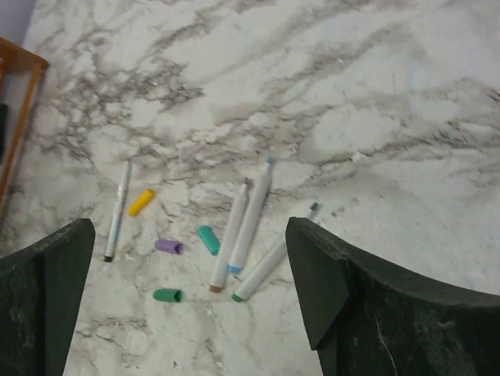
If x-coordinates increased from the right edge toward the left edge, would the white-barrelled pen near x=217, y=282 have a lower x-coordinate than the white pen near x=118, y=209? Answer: yes
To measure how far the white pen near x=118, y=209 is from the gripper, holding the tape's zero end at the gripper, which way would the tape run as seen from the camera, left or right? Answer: left
